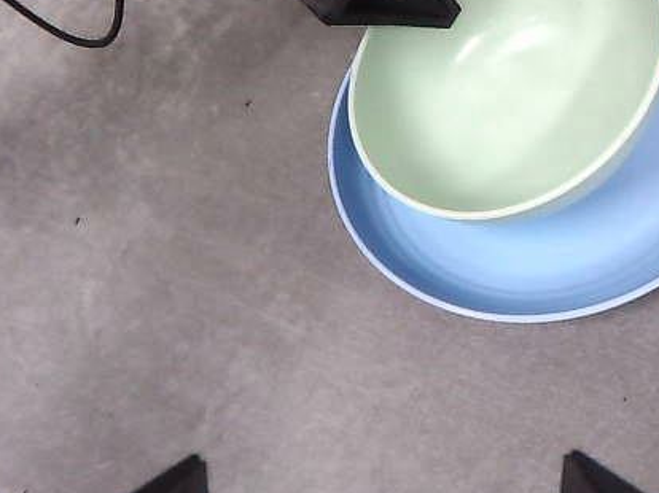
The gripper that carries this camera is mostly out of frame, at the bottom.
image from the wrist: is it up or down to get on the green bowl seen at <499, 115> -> up
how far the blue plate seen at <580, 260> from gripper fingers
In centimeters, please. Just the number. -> 23.0
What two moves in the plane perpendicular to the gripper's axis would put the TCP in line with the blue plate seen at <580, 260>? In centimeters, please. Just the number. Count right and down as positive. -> 9.0, 2.8
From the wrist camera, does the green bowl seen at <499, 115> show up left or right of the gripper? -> right
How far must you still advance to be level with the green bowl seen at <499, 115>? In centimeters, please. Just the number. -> 26.1
